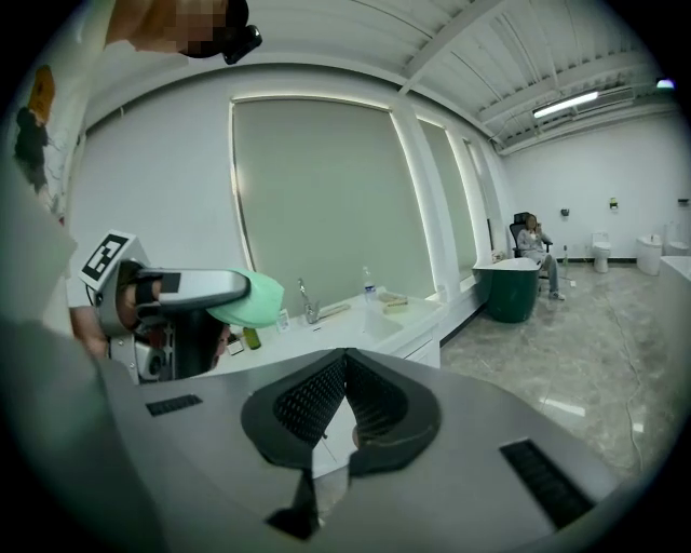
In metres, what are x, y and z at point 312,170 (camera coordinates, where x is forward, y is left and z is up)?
(1.075, 0.246, 0.754)

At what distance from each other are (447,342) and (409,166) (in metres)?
1.798

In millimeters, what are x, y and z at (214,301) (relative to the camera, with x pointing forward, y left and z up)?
(114, 110, -25)

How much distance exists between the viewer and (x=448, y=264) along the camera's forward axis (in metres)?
1.394

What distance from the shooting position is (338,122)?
1.133 metres

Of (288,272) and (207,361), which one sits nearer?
(207,361)

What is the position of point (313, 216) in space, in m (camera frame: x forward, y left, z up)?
(1.092, 0.225, 0.390)

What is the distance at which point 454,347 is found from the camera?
130.8 centimetres

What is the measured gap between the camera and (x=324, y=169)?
1107mm

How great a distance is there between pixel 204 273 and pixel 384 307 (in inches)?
30.95

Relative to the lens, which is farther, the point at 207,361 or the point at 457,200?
the point at 457,200

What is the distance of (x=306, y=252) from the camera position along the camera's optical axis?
42.56 inches

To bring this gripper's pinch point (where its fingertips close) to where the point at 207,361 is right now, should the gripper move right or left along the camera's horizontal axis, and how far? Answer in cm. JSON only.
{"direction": "left", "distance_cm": 12.9}

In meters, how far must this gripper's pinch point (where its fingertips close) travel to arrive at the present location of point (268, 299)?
0.086

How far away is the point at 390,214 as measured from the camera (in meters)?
1.328

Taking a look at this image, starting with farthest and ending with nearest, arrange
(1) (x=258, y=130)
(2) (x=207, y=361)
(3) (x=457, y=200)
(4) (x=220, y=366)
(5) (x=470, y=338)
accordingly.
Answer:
(3) (x=457, y=200), (5) (x=470, y=338), (1) (x=258, y=130), (4) (x=220, y=366), (2) (x=207, y=361)

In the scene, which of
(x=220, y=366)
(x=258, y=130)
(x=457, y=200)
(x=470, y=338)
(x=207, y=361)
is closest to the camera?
(x=207, y=361)

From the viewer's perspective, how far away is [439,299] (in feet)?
4.675

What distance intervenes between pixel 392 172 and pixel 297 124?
0.914 m

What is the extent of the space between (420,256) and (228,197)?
1595 mm

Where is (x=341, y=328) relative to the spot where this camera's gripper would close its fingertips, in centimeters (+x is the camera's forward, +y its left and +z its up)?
(72.8, 1.6, -24.4)

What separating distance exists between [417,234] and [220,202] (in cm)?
156.8

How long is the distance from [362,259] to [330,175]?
0.688 metres

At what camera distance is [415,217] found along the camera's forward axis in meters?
1.438

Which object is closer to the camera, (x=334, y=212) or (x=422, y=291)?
(x=334, y=212)

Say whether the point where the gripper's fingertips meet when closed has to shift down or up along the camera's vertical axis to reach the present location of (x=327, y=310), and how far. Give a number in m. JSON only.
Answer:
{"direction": "down", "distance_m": 0.160}

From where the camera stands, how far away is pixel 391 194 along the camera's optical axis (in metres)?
1.333
